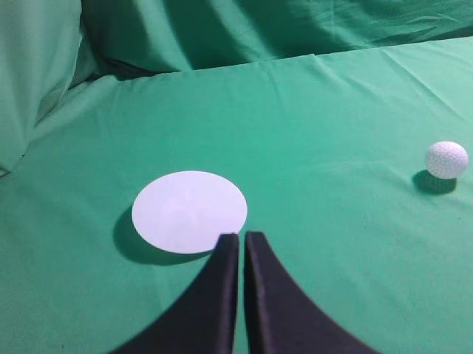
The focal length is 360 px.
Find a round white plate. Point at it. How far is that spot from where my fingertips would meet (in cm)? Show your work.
Where the fingertips would meet: pixel (243, 259), depth ≈ 12.0 cm
Round white plate: pixel (182, 210), depth ≈ 38.0 cm
Forward = object depth − fingertip depth = 38.0 − 12.0 = 26.0 cm
Right of the fingertips ≈ -5.9 cm
Down from the fingertips ≈ 1.7 cm
Distance = √(forward² + right² + down²) = √(26.0² + (-5.9)² + 1.7²) = 26.7 cm
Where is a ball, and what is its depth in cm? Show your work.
Location: (447, 158)
Edges: (447, 141), (447, 178)
Span in the image = 178 − 141 = 37 px
Physical span ≈ 3.8 cm
Depth = focal length × physical span / span in the image = 360 × 3.8 / 37 = 37.0 cm
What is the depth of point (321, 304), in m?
0.290
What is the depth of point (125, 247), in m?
0.355
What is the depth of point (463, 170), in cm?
37.6
